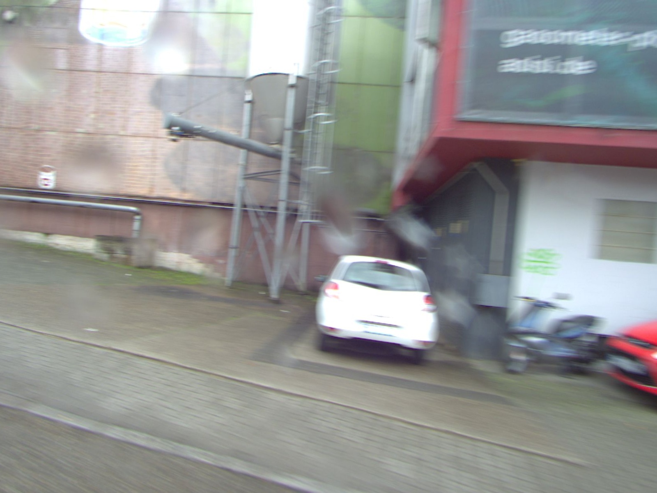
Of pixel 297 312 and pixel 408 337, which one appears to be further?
pixel 297 312

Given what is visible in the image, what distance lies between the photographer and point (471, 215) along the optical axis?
24.7 ft

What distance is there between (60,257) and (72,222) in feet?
6.08

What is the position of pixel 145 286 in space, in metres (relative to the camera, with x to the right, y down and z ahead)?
(-5.23, 1.10, 11.21)

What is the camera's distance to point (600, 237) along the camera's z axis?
7.20m

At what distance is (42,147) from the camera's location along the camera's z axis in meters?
15.7

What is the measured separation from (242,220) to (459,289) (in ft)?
29.8

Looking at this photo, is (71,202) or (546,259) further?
(71,202)

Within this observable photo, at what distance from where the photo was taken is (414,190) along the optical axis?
34.7ft

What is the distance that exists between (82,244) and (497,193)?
586 inches

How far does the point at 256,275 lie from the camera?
48.5 feet

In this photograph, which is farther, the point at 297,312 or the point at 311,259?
the point at 311,259

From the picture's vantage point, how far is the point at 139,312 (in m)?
7.52

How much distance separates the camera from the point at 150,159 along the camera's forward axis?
1533 cm

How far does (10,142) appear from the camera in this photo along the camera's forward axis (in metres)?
15.7

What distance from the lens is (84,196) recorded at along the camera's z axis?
49.7 ft

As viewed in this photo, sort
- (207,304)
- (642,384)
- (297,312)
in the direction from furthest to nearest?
(297,312) > (207,304) > (642,384)

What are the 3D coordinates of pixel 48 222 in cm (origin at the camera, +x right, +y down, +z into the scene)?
(-1100, -93, 1528)

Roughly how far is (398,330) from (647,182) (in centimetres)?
492

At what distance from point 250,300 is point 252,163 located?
219 inches

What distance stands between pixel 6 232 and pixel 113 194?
4.59 m

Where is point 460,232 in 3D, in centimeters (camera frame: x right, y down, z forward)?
(262, -27, 823)

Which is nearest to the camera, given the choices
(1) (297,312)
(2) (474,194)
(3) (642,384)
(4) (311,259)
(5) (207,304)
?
(3) (642,384)
